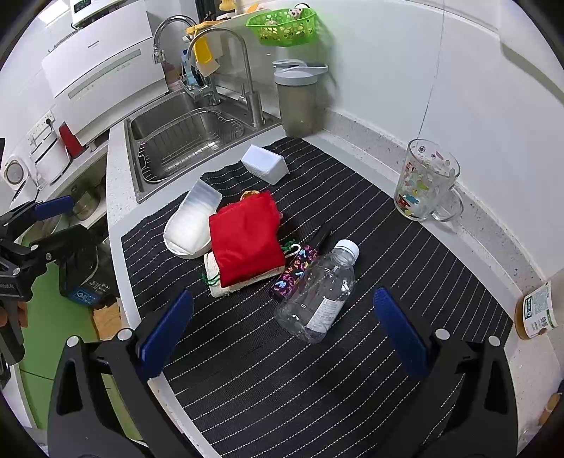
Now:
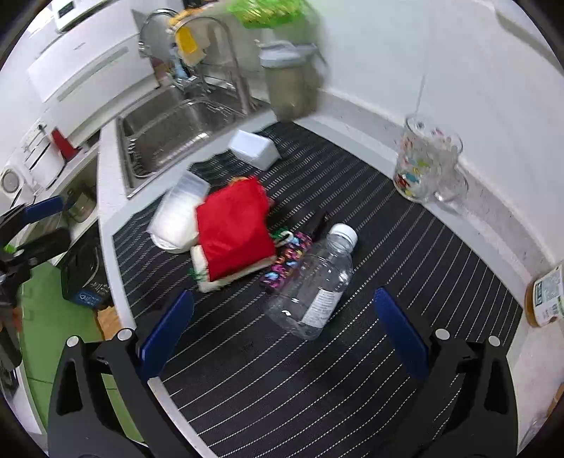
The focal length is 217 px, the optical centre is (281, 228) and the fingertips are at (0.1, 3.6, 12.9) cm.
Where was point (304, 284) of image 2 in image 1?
[310, 293]
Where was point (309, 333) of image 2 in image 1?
[313, 337]
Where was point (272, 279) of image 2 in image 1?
[281, 287]
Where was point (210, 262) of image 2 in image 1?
[222, 270]
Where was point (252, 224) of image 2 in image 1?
[263, 236]
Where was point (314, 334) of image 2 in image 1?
[317, 339]
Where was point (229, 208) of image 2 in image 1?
[241, 220]
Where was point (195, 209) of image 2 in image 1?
[207, 218]
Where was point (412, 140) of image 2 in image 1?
[413, 163]
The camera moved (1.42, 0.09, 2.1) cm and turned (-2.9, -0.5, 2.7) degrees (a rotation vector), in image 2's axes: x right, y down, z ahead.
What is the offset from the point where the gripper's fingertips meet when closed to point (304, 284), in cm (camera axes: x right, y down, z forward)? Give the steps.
In image 1: (310, 293)
Lens distortion: too large to triangulate
Depth: about 19.7 cm
Right of the camera: about 2.2 cm
Down from the camera: about 5.3 cm
Offset = (right, down, depth) - fingertips = (2.2, 5.3, 19.7) - (0.1, 3.6, 12.9) = (2.1, 1.7, 6.8) cm
Would closing now pinch that exact spot? no
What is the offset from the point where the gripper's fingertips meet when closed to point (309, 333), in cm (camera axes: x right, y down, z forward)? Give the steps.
In image 1: (313, 337)
Lens distortion: too large to triangulate
Depth: about 18.3 cm
Right of the camera: about 2.6 cm
Down from the camera: about 9.8 cm
Offset = (right, down, depth) - fingertips = (2.6, 9.8, 18.3) - (0.1, 3.6, 12.9) = (2.5, 6.2, 5.4) cm
Would closing now pinch that exact spot? no
